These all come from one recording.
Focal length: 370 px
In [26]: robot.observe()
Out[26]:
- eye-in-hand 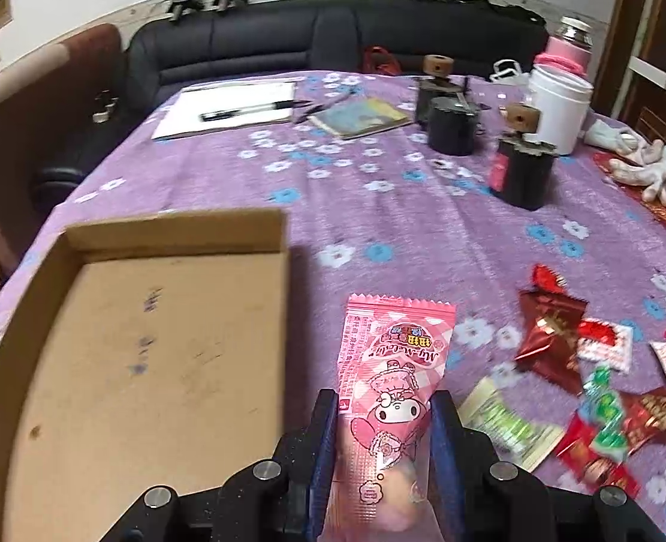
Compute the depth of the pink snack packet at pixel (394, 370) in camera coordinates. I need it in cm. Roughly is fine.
12 cm
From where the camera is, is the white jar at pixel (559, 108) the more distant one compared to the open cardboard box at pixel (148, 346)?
Yes
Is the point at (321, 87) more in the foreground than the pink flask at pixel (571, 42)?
No
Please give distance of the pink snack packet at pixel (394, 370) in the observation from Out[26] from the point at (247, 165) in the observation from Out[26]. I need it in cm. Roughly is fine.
31 cm
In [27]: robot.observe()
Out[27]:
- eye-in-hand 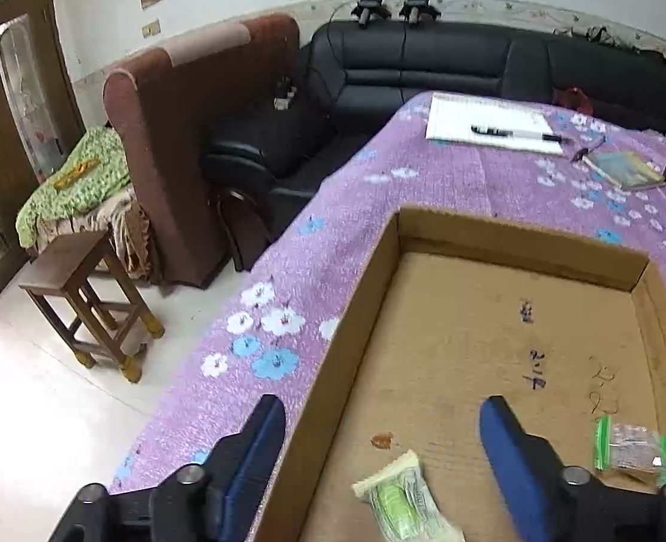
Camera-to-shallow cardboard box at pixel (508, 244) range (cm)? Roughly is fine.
25 cm
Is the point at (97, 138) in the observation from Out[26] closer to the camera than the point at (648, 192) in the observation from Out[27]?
No
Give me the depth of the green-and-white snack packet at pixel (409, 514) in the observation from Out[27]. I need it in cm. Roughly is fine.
13 cm
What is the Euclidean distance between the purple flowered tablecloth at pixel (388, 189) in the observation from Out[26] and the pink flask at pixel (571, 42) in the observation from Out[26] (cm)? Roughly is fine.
39 cm
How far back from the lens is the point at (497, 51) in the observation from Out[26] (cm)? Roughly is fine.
119 cm
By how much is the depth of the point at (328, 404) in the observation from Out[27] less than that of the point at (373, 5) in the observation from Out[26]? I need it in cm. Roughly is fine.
99 cm
